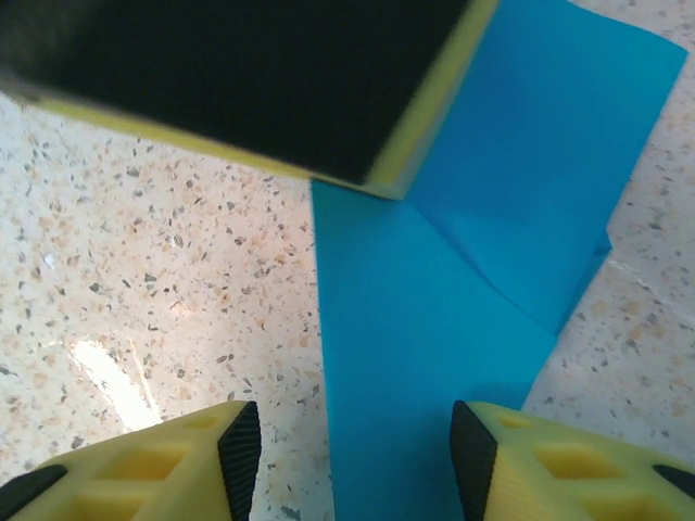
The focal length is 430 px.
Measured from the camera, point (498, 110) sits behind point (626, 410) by 2.1 centimetres.
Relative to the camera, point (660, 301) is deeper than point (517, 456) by 5.5 centimetres.
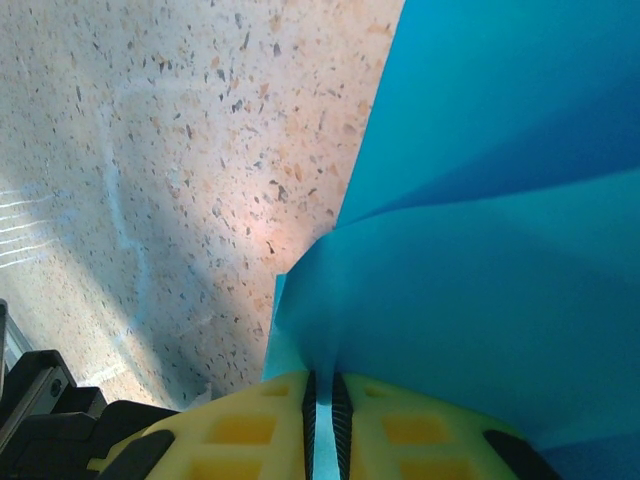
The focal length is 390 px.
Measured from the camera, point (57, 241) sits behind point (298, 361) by 13.0 centimetres.
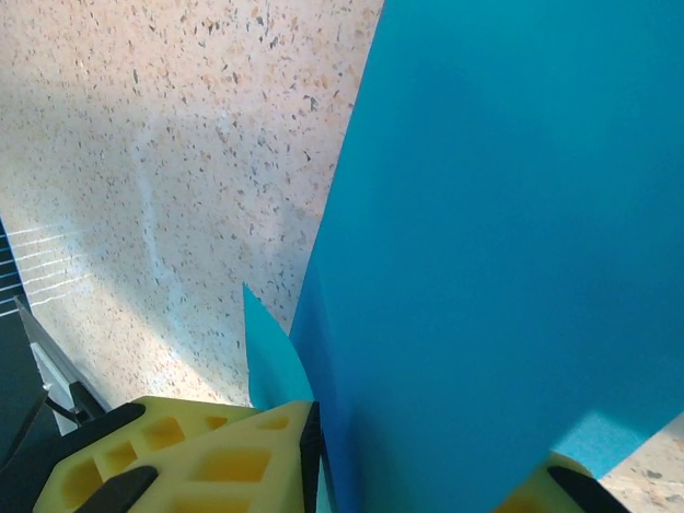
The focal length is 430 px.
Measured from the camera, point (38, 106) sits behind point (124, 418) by 15.5 centimetres.
